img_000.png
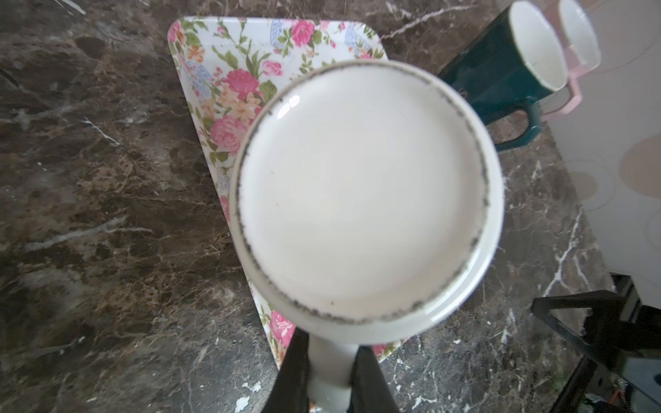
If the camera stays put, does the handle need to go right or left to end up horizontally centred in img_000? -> left
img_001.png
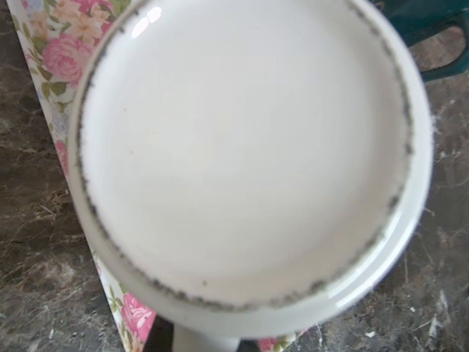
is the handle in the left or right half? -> right
